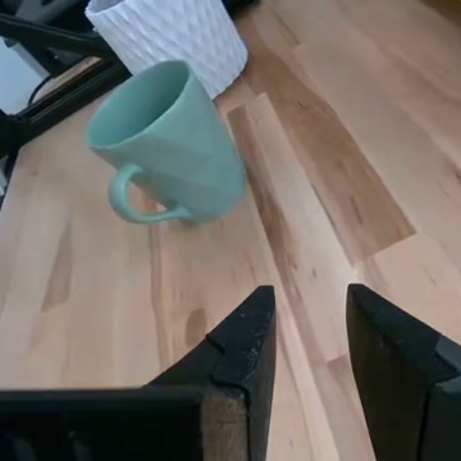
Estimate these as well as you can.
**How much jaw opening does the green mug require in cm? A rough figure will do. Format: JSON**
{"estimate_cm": 8}

